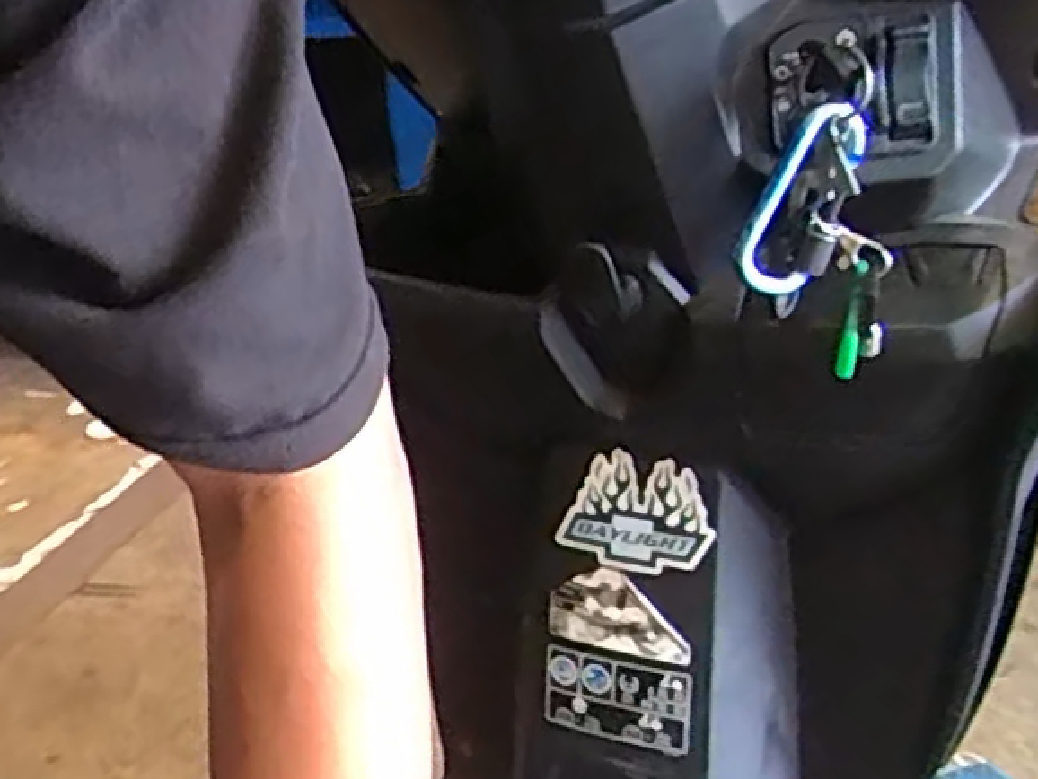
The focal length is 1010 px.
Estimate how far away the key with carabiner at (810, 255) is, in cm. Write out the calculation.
Endpoints: (803, 117), (852, 378)
Physical size ≈ 10.5 cm
Size in the image = √((852 − 803)² + (378 − 117)²) = 266 px
Depth = focal length × physical size / size in the image = 1010 × 10.5 / 266 = 39.9 cm
